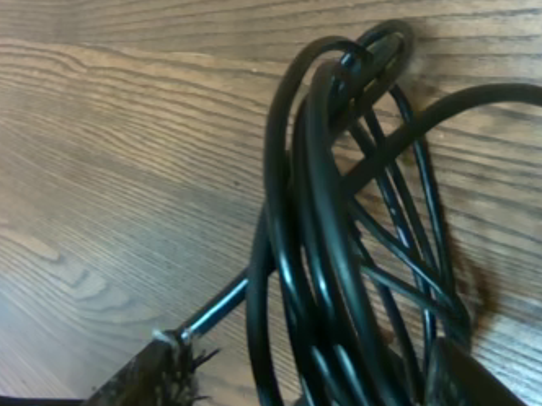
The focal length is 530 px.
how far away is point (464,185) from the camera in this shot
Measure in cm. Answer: 19.0
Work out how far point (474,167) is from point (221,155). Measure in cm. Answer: 13.7
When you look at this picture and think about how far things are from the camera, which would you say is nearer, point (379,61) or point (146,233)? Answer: point (379,61)
